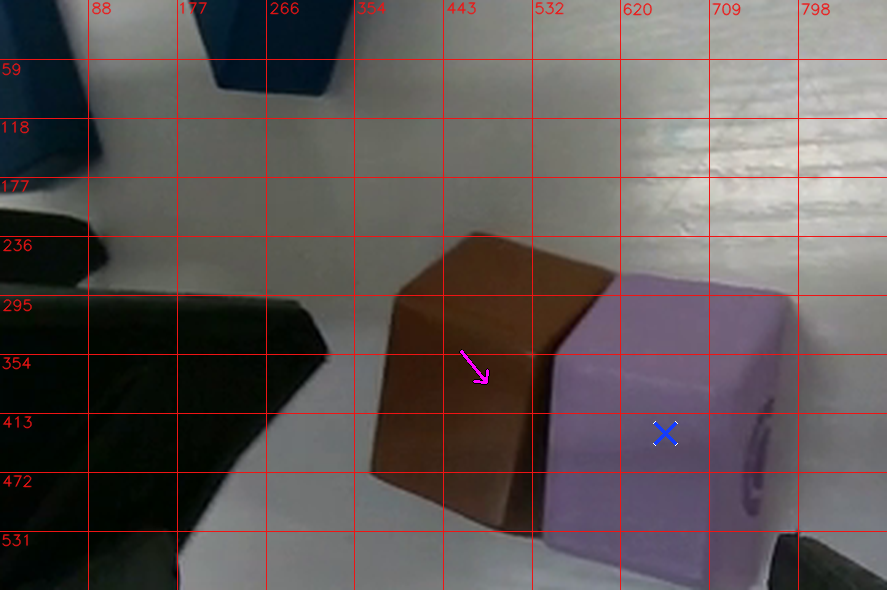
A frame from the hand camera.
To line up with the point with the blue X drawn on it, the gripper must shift right.
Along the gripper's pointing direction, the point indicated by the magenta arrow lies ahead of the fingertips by 3.5 cm.
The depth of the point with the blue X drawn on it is 15.8 cm.
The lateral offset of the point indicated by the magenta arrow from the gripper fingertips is 0.2 cm to the right.
